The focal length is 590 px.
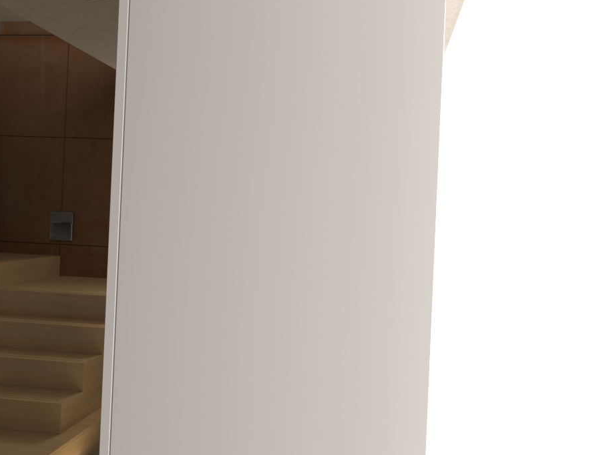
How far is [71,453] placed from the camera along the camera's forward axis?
349cm

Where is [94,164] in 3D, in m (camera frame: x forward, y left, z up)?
(5.34, 1.89, 0.57)

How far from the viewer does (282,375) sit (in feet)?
3.51

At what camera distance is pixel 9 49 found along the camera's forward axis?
17.9 ft

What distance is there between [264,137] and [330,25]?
232mm

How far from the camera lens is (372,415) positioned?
1050 mm

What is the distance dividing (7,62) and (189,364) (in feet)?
17.5

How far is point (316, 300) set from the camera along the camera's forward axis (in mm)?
1062

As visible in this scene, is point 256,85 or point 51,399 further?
point 51,399

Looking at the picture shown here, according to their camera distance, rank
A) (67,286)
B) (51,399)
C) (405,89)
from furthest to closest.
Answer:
(67,286) → (51,399) → (405,89)

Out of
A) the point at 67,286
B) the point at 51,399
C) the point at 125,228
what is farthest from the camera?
the point at 67,286

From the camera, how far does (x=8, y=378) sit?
3852mm

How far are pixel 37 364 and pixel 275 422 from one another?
325cm

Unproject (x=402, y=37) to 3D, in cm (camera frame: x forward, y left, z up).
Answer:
(104, -17, 34)

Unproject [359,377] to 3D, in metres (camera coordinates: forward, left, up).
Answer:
(1.05, -0.10, -0.27)

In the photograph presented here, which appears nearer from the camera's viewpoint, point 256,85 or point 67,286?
point 256,85

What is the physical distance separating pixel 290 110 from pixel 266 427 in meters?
0.58

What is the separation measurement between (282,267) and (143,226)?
27cm

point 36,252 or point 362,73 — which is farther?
point 36,252

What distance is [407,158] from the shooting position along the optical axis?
104 cm

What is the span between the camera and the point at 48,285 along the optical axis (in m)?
4.68

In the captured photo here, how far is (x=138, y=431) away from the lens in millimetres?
1109

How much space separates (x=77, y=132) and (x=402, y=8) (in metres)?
4.89
